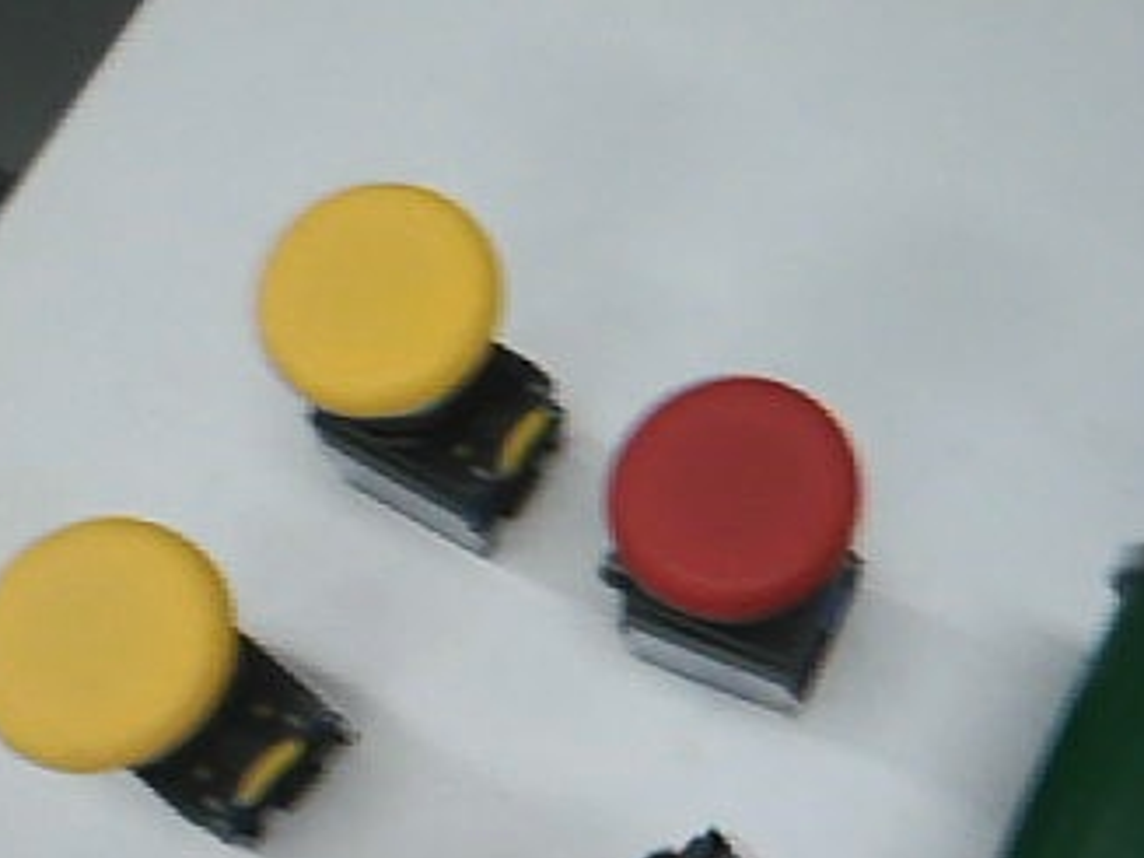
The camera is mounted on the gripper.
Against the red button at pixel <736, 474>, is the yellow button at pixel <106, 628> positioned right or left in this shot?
left
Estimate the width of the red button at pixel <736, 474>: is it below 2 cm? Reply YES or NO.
NO
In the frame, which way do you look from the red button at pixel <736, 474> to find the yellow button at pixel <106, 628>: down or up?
down
